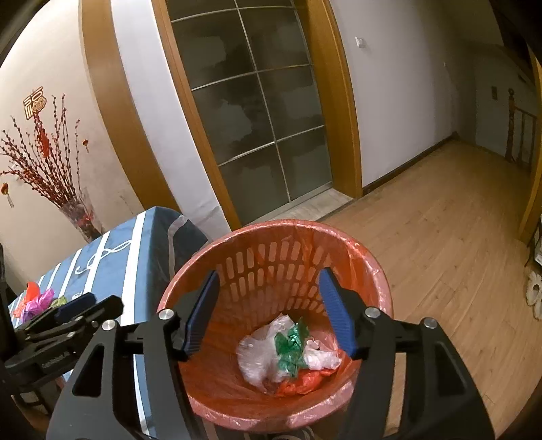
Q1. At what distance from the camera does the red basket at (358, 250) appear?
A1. From where the picture was taken, the red basket at (358, 250) is about 23 cm away.

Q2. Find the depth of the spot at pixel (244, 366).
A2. The spot at pixel (244, 366) appears at a camera distance of 32 cm.

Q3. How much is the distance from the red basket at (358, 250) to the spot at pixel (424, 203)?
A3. The segment joining the red basket at (358, 250) and the spot at pixel (424, 203) has a length of 157 cm.

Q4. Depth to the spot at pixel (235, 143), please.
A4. In this image, the depth of the spot at pixel (235, 143) is roughly 127 cm.

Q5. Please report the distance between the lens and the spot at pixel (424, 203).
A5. From the viewpoint of this photo, the spot at pixel (424, 203) is 133 cm away.

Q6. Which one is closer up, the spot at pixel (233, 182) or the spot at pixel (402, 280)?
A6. Measured from the camera, the closer of the spot at pixel (233, 182) and the spot at pixel (402, 280) is the spot at pixel (402, 280).

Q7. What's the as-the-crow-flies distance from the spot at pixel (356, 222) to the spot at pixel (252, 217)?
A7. The real-world distance between the spot at pixel (356, 222) and the spot at pixel (252, 217) is approximately 76 cm.

